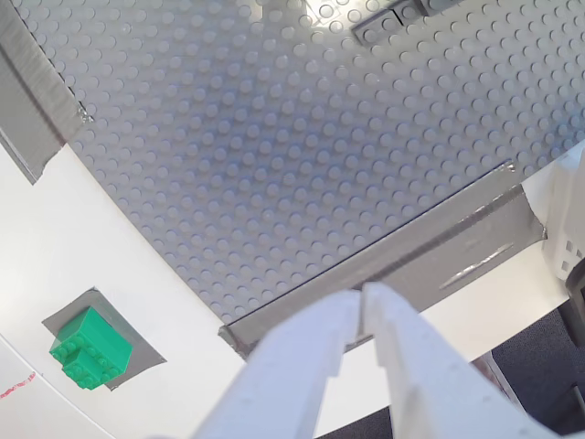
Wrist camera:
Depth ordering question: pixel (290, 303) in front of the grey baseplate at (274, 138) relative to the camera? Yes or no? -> No
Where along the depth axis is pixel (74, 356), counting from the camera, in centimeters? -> 20.5 cm
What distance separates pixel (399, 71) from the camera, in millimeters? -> 185 mm
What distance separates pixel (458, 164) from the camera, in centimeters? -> 20.3 cm
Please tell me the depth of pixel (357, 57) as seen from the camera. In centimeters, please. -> 18.1 cm
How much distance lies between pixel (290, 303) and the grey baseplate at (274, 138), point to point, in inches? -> 3.1 in
